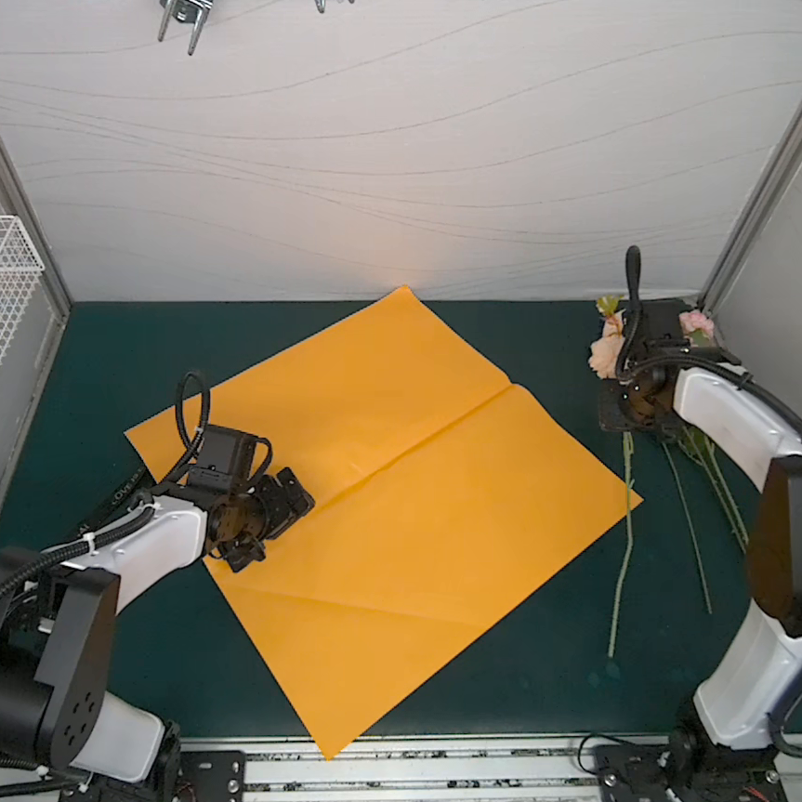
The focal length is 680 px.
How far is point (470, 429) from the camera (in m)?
1.07
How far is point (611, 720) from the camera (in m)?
0.82
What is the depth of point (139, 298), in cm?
125.1
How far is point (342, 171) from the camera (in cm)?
105.4
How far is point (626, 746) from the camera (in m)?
0.78
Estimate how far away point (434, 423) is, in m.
1.08
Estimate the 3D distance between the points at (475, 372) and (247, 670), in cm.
58.8
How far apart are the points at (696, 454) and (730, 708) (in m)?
0.47
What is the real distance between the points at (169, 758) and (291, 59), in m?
0.84
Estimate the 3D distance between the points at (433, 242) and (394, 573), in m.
0.56
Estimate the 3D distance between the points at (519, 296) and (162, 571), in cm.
90.3
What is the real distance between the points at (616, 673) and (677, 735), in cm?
14.9
